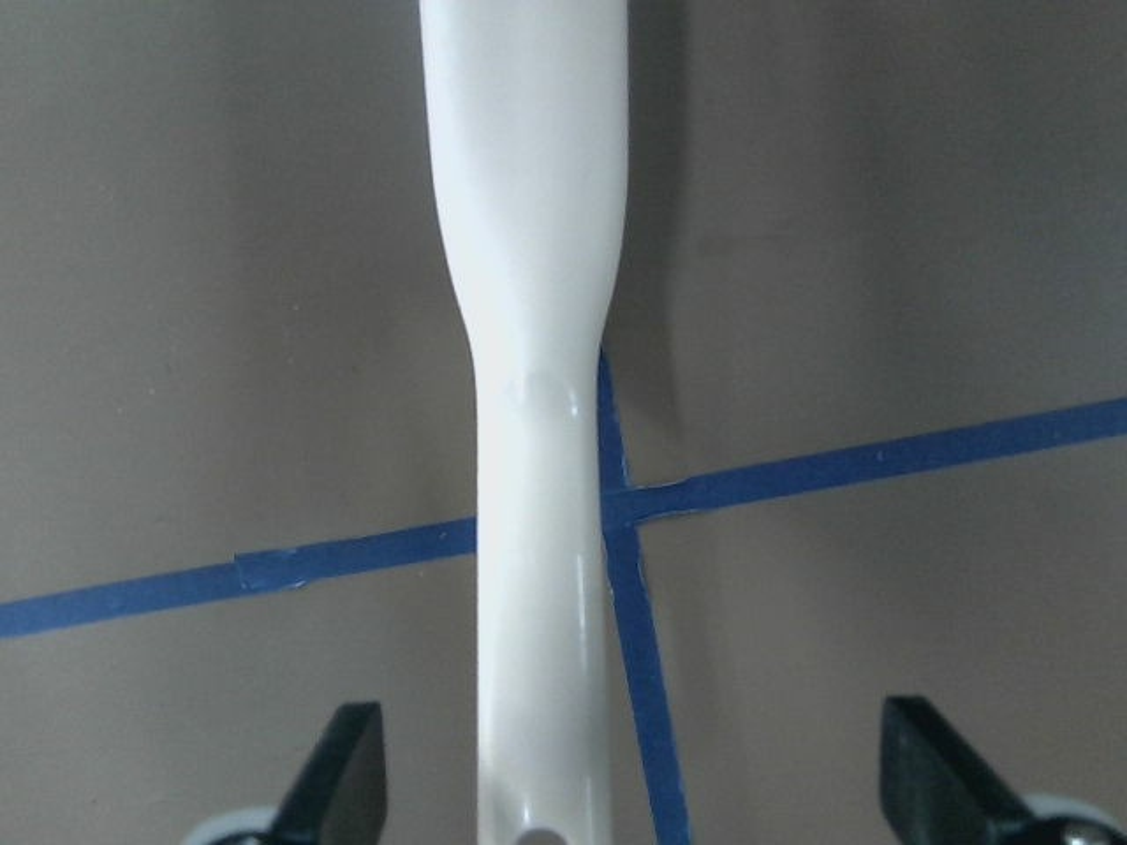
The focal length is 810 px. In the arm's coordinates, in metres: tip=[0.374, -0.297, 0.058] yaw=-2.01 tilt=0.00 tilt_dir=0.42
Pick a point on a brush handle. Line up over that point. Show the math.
Brush handle: at (530, 442)
Spot straight below the gripper: (613, 621)
Gap right in the picture ~ -0.018 m
Gap up in the picture ~ 0.055 m
Picture right, in the arm's axes = (cos(yaw), sin(yaw)) = (cos(-2.01), sin(-2.01)) = (-0.425, -0.905)
Picture up, in the arm's axes = (-sin(yaw), cos(yaw)) = (0.905, -0.425)
Move = gap right * picture right + gap up * picture up = -0.018 * (-0.425, -0.905) + 0.055 * (0.905, -0.425) = (0.057, -0.007) m
New position = tip + move = (0.374, -0.297) + (0.057, -0.007) = (0.431, -0.304) m
Length of the move = sqrt(0.057**2 + (-0.007)**2) = 0.057 m
Lined up to begin with (within 0.02 m)? 0.057 >= 0.02, so no
